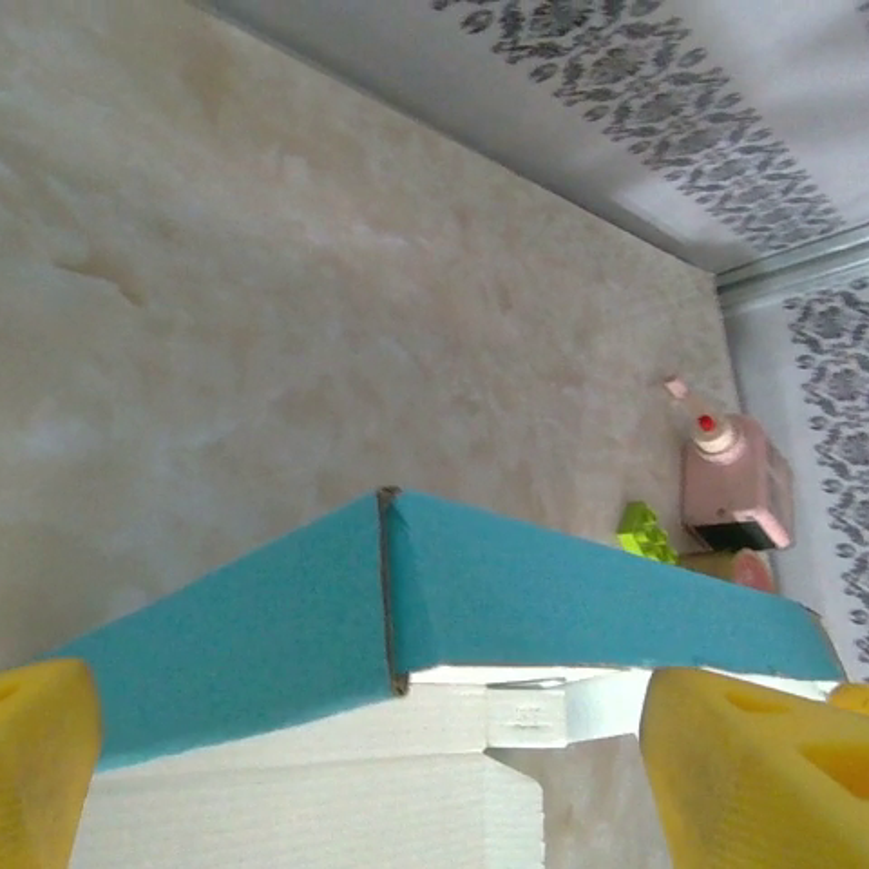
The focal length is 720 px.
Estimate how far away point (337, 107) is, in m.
0.311
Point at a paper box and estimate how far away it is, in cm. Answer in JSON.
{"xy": [556, 607], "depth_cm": 12.1}
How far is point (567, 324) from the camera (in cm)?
42.8
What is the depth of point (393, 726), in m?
0.262
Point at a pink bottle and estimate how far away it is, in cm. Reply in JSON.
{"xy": [735, 486], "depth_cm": 47.5}
